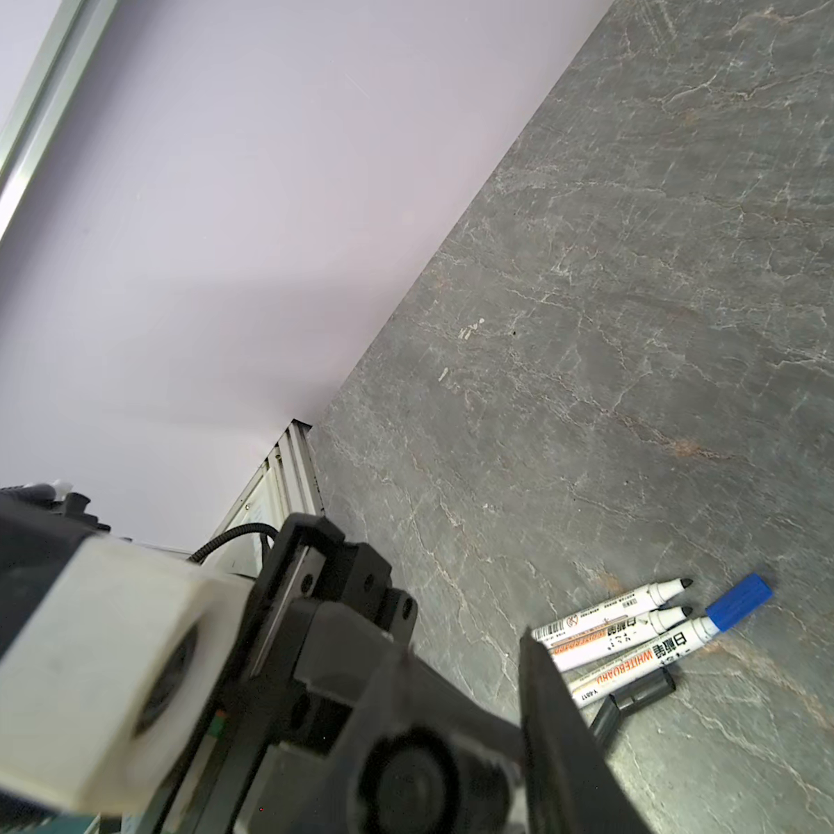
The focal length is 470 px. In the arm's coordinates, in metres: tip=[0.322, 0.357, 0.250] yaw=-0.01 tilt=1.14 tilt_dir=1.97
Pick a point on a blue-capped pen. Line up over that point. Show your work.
Blue-capped pen: at (657, 650)
Spot straight below the gripper: (749, 676)
Error right in the picture ≈ -0.043 m
Error up in the picture ≈ 0.014 m
Picture right, in the arm's axes = (cos(yaw), sin(yaw)) = (cos(-0.01), sin(-0.01)) = (1.000, -0.010)
Picture up, in the arm's axes = (-sin(yaw), cos(yaw)) = (0.010, 1.000)
Move = error right · picture right + error up · picture up = -0.043 · (1.000, -0.010) + 0.014 · (0.010, 1.000) = (-0.043, 0.014) m
Target = tip + move = (0.322, 0.357) + (-0.043, 0.014) = (0.279, 0.371) m
Length of the move = √((-0.043)² + 0.014²) = 0.045 m
Lined up to begin with (within 0.02 m)? 0.045 ≥ 0.02, so no
